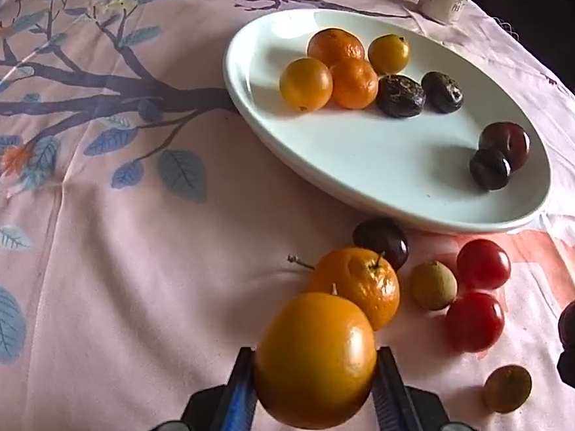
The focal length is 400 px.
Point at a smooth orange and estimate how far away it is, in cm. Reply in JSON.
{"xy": [315, 360], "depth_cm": 10.0}
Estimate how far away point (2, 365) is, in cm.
13.0
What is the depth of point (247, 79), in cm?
24.6
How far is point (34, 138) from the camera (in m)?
0.202
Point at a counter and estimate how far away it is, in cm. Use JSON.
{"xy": [50, 337], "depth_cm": 14.5}
